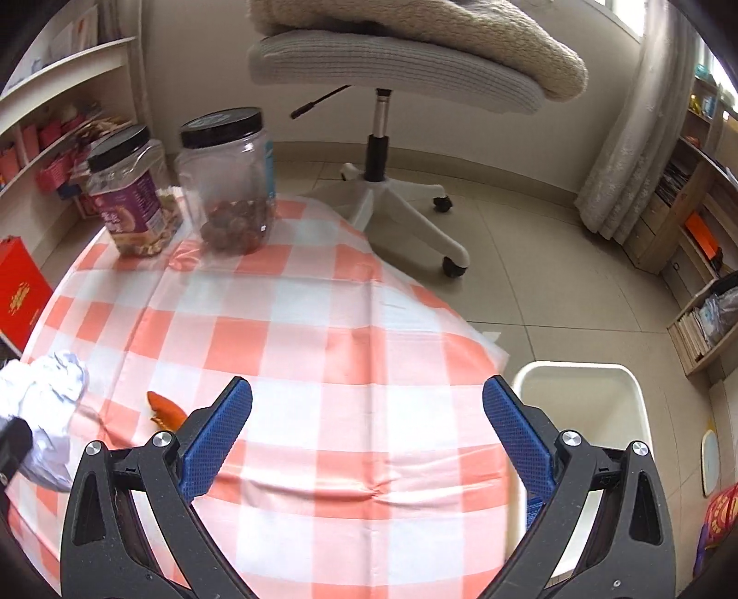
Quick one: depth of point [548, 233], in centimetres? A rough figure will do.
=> 92
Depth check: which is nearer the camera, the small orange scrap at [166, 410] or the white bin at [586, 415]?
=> small orange scrap
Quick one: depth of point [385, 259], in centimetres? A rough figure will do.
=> 71
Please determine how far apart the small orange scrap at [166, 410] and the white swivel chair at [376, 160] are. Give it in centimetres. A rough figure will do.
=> 63
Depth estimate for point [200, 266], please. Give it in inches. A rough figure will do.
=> 11
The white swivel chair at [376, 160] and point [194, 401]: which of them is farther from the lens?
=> white swivel chair at [376, 160]
